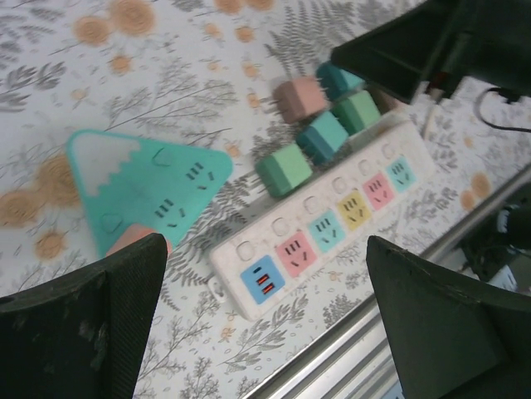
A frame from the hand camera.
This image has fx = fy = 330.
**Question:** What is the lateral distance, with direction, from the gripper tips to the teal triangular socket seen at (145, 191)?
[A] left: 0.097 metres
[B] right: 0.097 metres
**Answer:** A

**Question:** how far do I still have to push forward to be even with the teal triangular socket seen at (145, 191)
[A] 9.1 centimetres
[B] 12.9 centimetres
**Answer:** A

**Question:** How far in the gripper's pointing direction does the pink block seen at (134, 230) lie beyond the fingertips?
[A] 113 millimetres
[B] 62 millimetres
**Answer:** B

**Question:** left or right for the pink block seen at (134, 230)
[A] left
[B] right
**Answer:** A

